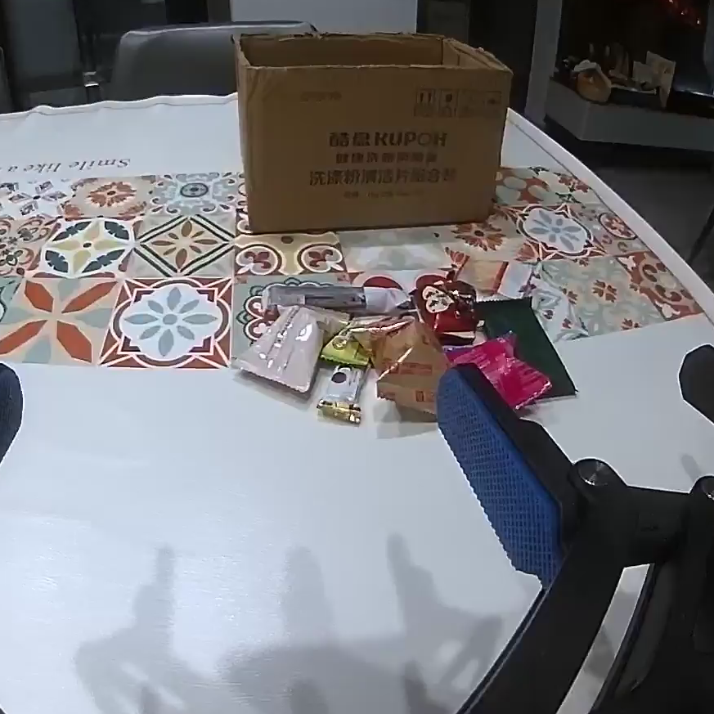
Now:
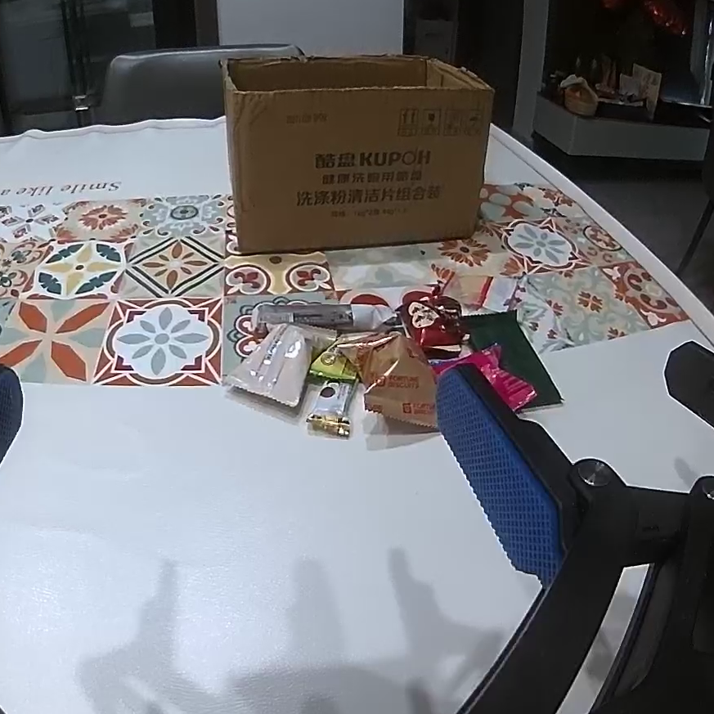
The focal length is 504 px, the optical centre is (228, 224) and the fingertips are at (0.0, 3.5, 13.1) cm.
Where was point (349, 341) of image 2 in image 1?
[362, 325]
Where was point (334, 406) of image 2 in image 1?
[345, 393]
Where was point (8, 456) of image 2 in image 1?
[8, 454]
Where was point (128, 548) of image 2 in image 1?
[127, 537]
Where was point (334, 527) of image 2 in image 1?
[338, 516]
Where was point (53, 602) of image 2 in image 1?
[52, 590]
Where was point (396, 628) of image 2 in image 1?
[392, 616]
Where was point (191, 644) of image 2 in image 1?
[188, 633]
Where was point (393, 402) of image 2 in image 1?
[406, 390]
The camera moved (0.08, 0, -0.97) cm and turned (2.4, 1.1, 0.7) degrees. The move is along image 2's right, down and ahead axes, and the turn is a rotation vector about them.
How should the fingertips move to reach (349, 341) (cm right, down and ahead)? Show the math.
Match in image 1: (362, 325)
Lens distortion: small
With the camera's turn undone = (362, 325) rotated by (-2.4, -1.1, -0.7) degrees = (354, 345)
Parallax in x = 354 - 349 = 5 px, too small to triangulate
Depth by eye ~ 34.0 cm
Right of the camera ~ 8.5 cm
Down from the camera ~ 8.2 cm
Offset = (right, down, depth) - fingertips = (8.5, 8.2, 34.0) - (0.0, 3.5, 13.1) = (8.5, 4.7, 20.9) cm
Between the fingers? no
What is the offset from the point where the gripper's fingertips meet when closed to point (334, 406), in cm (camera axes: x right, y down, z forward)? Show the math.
Match in image 1: (345, 393)
Lens distortion: small
With the camera's turn undone = (345, 393) rotated by (-2.4, -1.1, -0.7) degrees = (339, 415)
Parallax in y = 415 - 406 = 9 px, too small to triangulate
Depth by eye ~ 28.9 cm
Right of the camera ~ 6.4 cm
Down from the camera ~ 11.2 cm
Offset = (right, down, depth) - fingertips = (6.4, 11.2, 28.9) - (0.0, 3.5, 13.1) = (6.4, 7.7, 15.8) cm
Between the fingers? no
